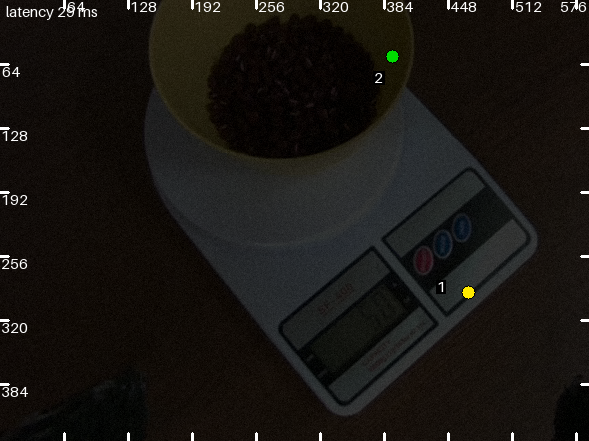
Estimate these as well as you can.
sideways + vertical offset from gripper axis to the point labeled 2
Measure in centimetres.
right: 1.7 cm, up: 6.0 cm
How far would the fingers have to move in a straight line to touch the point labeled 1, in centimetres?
about 16.2 cm
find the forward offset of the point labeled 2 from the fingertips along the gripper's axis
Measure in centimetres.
about 16.9 cm
